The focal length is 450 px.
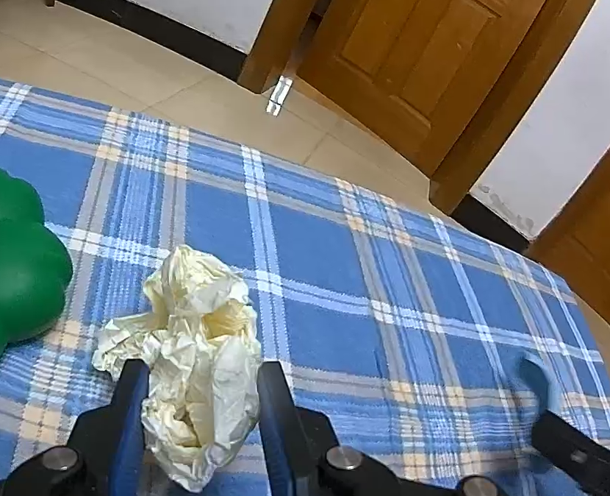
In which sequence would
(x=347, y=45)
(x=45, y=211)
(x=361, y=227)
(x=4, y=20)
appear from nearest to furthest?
(x=45, y=211) → (x=361, y=227) → (x=4, y=20) → (x=347, y=45)

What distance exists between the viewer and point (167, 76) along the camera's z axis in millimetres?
1491

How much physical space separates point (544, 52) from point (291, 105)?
1.010 meters

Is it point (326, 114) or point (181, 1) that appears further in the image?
point (326, 114)

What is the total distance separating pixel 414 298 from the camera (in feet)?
0.849

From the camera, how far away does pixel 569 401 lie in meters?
0.271

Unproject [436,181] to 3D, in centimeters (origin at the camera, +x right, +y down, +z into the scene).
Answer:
(54.2, -26.5, 177.3)

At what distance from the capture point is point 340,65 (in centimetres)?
188.5

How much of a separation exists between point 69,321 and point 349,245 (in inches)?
6.38

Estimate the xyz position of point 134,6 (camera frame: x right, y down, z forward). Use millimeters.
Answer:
(-657, -1013, 1585)

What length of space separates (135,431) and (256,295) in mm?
118

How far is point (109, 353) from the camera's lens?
0.134m

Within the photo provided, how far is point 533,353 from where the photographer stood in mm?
286

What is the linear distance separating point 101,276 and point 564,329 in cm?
35.5

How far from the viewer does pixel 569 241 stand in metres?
1.838

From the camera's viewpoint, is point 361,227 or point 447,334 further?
point 361,227

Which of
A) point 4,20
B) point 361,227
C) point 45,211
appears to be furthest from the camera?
point 4,20

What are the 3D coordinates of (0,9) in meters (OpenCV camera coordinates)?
(-1.222, -1.044, 1.396)

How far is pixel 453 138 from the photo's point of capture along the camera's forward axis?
1.759 meters

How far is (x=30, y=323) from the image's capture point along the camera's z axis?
0.413ft

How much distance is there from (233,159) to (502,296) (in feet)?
0.708

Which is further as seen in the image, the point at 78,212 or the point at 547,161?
the point at 547,161

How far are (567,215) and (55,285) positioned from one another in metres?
1.852
